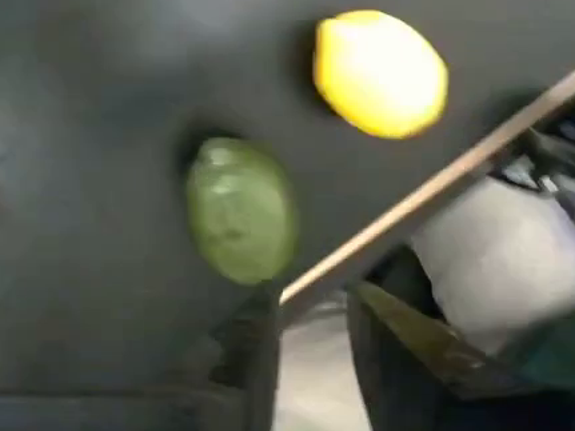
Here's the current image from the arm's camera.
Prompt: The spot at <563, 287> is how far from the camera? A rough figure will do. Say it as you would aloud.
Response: fifty-six centimetres

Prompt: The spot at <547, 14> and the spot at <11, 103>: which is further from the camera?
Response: the spot at <547, 14>

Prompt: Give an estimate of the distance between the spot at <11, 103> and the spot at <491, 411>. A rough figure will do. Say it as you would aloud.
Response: twenty-one centimetres

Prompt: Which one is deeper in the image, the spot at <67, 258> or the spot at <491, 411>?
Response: the spot at <67, 258>

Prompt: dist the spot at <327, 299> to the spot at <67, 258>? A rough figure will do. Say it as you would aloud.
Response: sixteen centimetres

